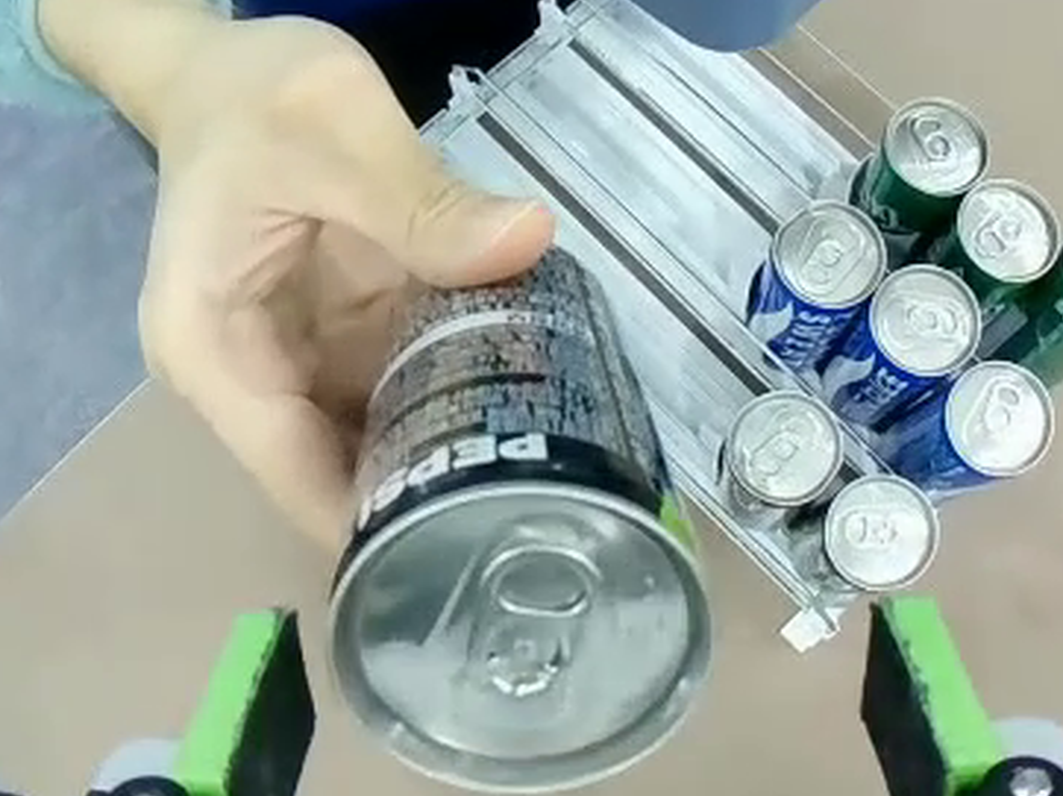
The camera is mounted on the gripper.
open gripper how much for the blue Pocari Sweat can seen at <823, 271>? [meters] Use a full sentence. To grasp the blue Pocari Sweat can seen at <823, 271>, the gripper must open about 0.048 m.
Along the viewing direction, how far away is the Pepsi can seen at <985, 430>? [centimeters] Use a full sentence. Looking through the camera, the Pepsi can seen at <985, 430> is about 43.9 cm away.
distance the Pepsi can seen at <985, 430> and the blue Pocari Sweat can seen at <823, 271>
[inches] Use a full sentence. Taking depth into account, the Pepsi can seen at <985, 430> and the blue Pocari Sweat can seen at <823, 271> are 4.0 in apart.
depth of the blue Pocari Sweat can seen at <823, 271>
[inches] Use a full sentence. The blue Pocari Sweat can seen at <823, 271> sits 18.4 in from the camera.
